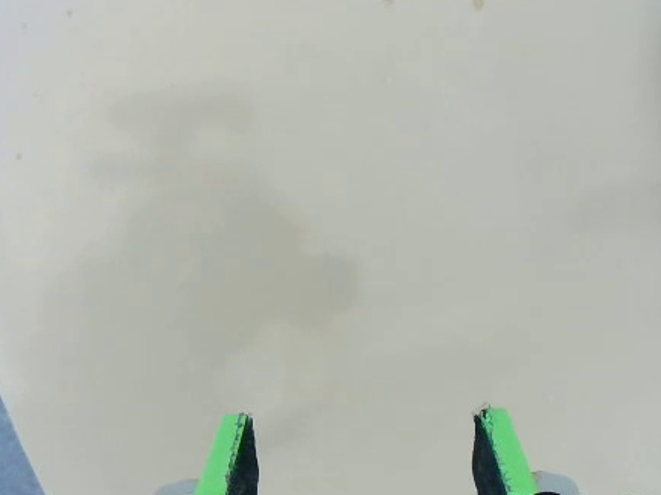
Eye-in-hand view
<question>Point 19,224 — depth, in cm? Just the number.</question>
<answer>32.0</answer>
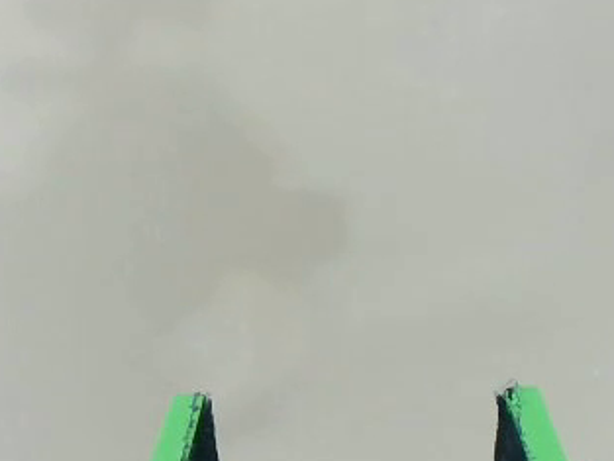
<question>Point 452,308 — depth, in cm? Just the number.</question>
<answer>34.6</answer>
